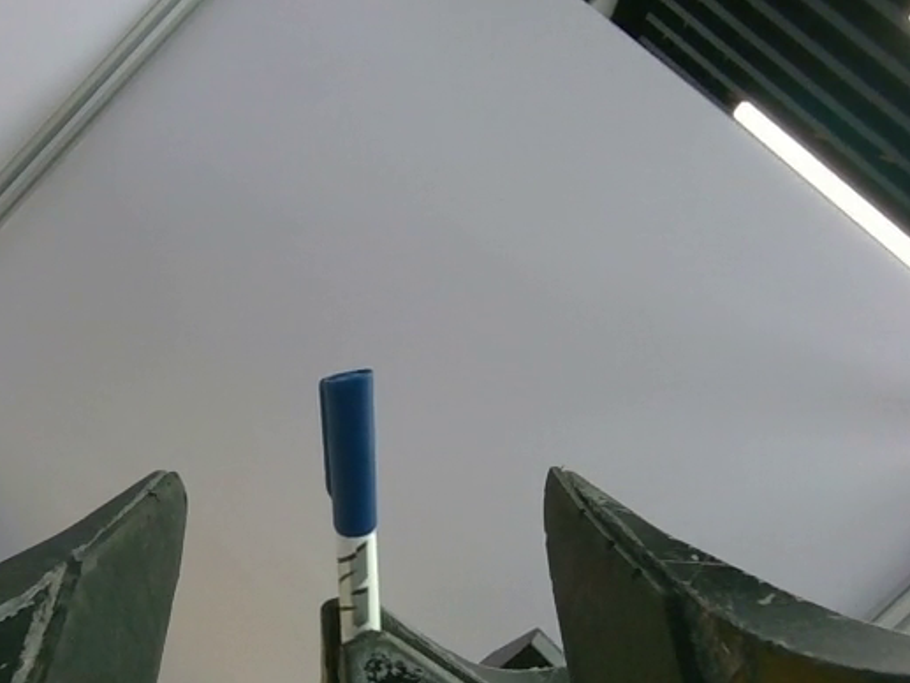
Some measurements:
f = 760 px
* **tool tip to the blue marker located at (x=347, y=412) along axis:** 1 inch
